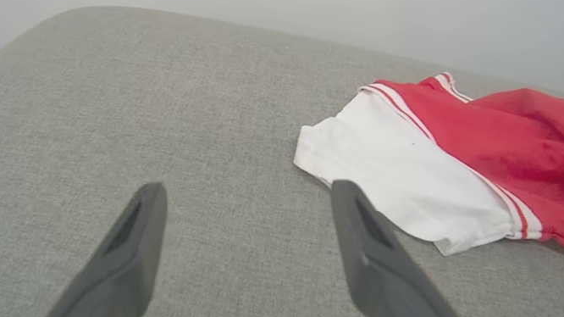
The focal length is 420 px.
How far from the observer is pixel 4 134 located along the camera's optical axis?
290 millimetres

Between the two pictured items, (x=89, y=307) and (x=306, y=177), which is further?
(x=306, y=177)

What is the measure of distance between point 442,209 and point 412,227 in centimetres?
2.3

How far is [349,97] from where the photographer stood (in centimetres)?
37.0

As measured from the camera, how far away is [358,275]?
8.4 cm

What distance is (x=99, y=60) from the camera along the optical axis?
37.7 cm

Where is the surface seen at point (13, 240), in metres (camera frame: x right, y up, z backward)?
(-0.155, -0.047, -0.232)

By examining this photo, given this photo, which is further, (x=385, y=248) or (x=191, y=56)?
(x=191, y=56)

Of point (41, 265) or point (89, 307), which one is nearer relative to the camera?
point (89, 307)

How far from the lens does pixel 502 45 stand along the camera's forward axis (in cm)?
66.0

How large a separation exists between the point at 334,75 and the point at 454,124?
4.85 inches

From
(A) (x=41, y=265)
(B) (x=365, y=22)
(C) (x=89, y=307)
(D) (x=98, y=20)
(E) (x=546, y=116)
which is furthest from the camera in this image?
(B) (x=365, y=22)

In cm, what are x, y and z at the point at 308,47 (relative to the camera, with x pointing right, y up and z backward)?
(2.7, 11.9, -43.8)

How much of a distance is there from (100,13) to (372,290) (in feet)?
1.604

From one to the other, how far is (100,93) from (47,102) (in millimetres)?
42

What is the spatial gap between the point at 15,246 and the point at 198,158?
0.122 metres

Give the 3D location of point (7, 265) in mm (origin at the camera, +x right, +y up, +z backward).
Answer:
(-151, -59, -222)

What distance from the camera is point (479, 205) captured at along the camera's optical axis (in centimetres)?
26.9

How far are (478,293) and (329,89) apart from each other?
20.2 centimetres

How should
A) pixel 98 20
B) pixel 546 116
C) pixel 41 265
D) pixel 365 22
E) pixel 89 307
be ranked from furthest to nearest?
pixel 365 22 > pixel 98 20 > pixel 546 116 > pixel 41 265 > pixel 89 307

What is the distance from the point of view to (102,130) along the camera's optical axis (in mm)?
301

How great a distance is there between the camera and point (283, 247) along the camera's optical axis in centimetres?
25.0

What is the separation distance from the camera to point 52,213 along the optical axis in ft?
0.807
